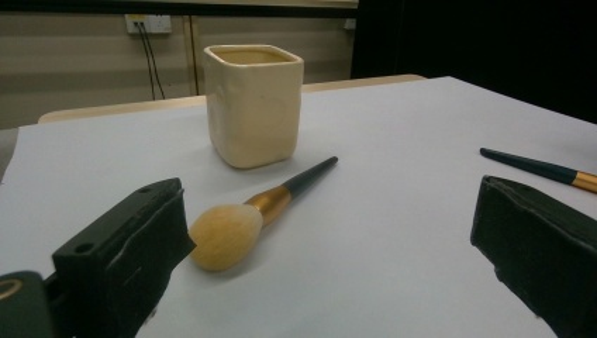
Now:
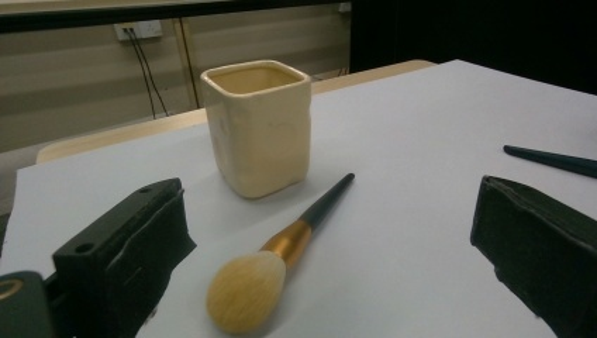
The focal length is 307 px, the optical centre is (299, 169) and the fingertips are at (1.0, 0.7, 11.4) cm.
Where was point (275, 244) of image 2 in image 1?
[256, 200]
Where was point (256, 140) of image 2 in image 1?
[248, 110]
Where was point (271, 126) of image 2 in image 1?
[263, 98]
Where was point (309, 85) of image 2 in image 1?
[301, 67]
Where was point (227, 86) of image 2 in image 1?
[226, 59]
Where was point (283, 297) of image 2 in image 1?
[257, 248]
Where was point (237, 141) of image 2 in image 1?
[230, 109]
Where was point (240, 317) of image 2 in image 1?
[215, 252]
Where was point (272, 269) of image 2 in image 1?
[250, 216]
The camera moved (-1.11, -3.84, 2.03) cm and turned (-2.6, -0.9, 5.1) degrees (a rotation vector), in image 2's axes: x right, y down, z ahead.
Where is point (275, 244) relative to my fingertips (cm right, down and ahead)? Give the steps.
Same point in image 1: (256, 200)
Lens distortion: small
Without the rotation = (256, 200) rotated by (2.6, 0.9, -5.1) degrees = (263, 189)
Shift in y = 189 - 244 = -55 px
Pixels from centre = 189 - 169 = 20 px
Depth = (focal length * move down - pixels from centre * move ahead) / shift = (307 * (-3.84) - 20 * 2.03) / (-55) = (-1178.88 - 40.6) / (-55) = -1219.48 / (-55) = 22.2 cm
Right of the camera = (x - centre x) * depth / focal length = (275 - 299) * 22.2 / 307 = -1.7 cm
Down from the camera = (y - centre y) * depth / focal length = (244 - 169) * 22.2 / 307 = 5.4 cm
Offset = (right, down, depth) - fingertips = (-1.7, 5.4, 22.2) - (1.0, 0.7, 11.4) = (-2.7, 4.7, 10.8) cm
Between the fingers? no
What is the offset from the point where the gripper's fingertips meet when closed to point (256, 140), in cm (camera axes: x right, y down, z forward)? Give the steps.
Same point in image 1: (248, 110)
Lens distortion: small
Without the rotation = (248, 110) rotated by (2.6, 0.9, -5.1) degrees = (247, 100)
Shift in y = 100 - 140 = -40 px
Pixels from centre = 100 - 169 = -69 px
Depth = (focal length * move down - pixels from centre * move ahead) / shift = (307 * (-3.84) - (-69) * 2.03) / (-40) = (-1178.88 - (-140.07)) / (-40) = -1038.81 / (-40) = 26.0 cm
Right of the camera = (x - centre x) * depth / focal length = (256 - 299) * 26.0 / 307 = -3.6 cm
Down from the camera = (y - centre y) * depth / focal length = (140 - 169) * 26.0 / 307 = -2.5 cm
Offset = (right, down, depth) - fingertips = (-3.6, -2.5, 26.0) - (1.0, 0.7, 11.4) = (-4.6, -3.2, 14.6) cm
Between the fingers? no
